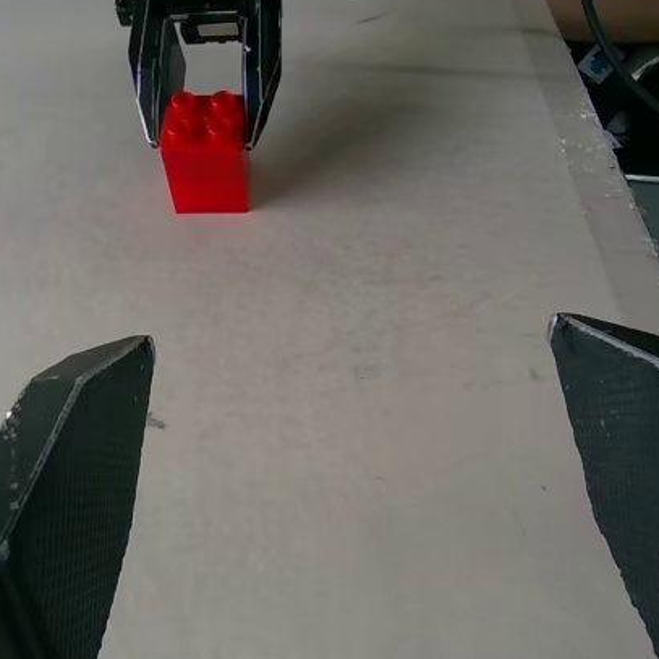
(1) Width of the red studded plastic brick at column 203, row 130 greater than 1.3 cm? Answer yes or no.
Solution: yes
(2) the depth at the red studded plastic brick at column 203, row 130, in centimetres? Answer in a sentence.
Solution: Measured from the camera, the red studded plastic brick at column 203, row 130 is 24.7 cm away.
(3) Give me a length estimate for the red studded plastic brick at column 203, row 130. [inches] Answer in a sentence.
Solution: The span of the red studded plastic brick at column 203, row 130 along its longest direction is 1.8 in.
